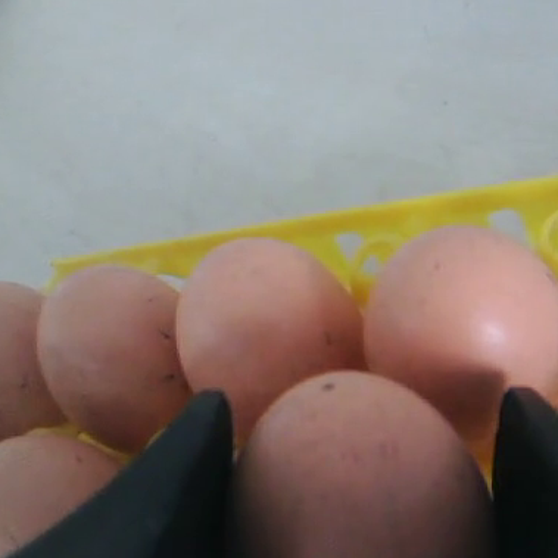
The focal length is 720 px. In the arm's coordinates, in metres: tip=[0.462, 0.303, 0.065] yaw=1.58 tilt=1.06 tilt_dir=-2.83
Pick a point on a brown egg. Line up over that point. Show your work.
Brown egg: pixel (359, 516)
Going straight down, the gripper lands at: (366, 440)
Gap right in the image ≈ 0.010 m
Gap up in the image ≈ -0.018 m
Image right, in the arm's axes = (cos(yaw), sin(yaw)) = (cos(1.58), sin(1.58)) = (-0.009, 1.000)
Image up, in the arm's axes = (-sin(yaw), cos(yaw)) = (-1.000, -0.009)
Move = gap right × image right + gap up × image up = 0.010 × (-0.009, 1.000) + (-0.018) × (-1.000, -0.009) = (0.018, 0.010) m
Goal = tip + move = (0.462, 0.303) + (0.018, 0.010) = (0.480, 0.313) m
Length of the move = √(0.018² + 0.010²) = 0.021 m
Already lined up (within 0.02 m)? 0.021 ≥ 0.02, so no
